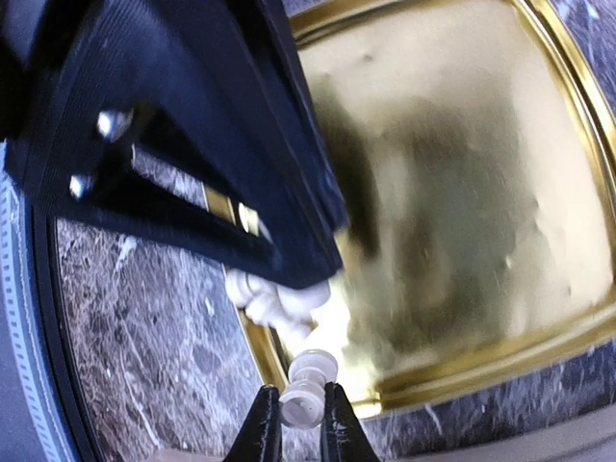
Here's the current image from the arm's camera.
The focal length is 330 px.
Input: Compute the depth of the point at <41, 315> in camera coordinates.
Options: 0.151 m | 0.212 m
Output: 0.212 m
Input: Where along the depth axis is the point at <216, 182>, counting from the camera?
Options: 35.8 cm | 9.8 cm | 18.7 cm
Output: 9.8 cm
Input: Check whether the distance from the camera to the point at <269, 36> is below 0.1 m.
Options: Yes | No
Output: Yes
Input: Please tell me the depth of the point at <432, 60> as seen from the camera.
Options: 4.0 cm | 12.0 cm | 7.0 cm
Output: 12.0 cm
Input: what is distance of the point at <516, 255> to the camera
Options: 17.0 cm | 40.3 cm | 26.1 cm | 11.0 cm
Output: 11.0 cm
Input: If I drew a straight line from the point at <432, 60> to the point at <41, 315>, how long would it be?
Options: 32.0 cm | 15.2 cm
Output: 32.0 cm
